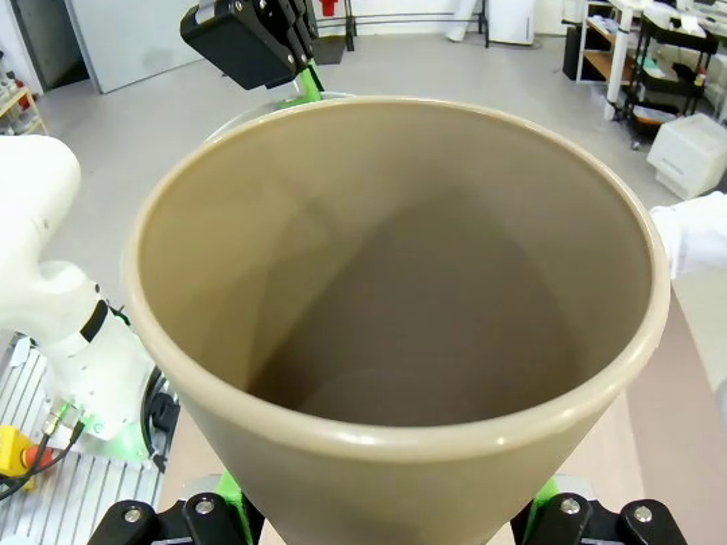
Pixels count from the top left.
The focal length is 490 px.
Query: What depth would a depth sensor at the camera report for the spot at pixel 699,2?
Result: 6.8ft
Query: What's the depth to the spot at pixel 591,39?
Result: 8.4ft
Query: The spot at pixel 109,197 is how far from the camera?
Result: 7.9ft
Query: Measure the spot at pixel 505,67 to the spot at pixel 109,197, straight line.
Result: 8.4ft
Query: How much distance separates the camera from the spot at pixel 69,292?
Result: 1.7ft
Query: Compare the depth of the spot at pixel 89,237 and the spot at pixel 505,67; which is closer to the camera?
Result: the spot at pixel 89,237
